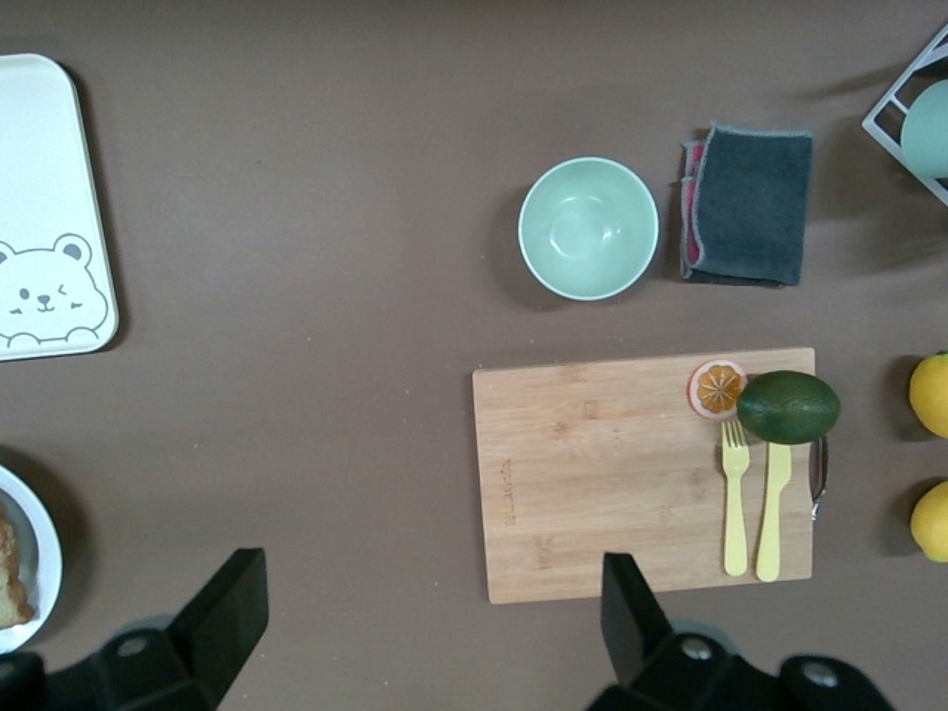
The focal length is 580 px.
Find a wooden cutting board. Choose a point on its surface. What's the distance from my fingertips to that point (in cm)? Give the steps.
Where the fingertips would meet: pixel (439, 566), depth ≈ 16.4 cm
Wooden cutting board: pixel (597, 455), depth ≈ 55.5 cm
Forward = object depth - fingertip depth = 55.5 - 16.4 = 39.1 cm
Right of the fingertips ≈ 12.7 cm
Down from the fingertips ≈ 3.5 cm
Distance = sqrt(forward^2 + right^2 + down^2) = sqrt(39.1^2 + 12.7^2 + 3.5^2) = 41.3 cm
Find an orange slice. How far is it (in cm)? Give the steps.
Location: (716, 385)
Edges: (705, 416), (725, 361)
Apparent size = sqrt((725 - 705)^2 + (416 - 361)^2) = 59 px
Physical size ≈ 5.6 cm
Distance = focal length * physical size / apparent size = 580 * 5.6 / 59 = 55.1 cm
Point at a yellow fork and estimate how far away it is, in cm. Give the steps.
Location: (735, 455)
Edges: (735, 421), (735, 575)
Apparent size = 575 - 421 = 154 px
Physical size ≈ 15.8 cm
Distance = focal length * physical size / apparent size = 580 * 15.8 / 154 = 59.5 cm
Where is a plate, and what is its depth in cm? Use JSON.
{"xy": [40, 554], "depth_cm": 54.8}
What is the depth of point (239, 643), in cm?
13.3
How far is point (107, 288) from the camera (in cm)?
53.9
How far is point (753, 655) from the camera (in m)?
0.60
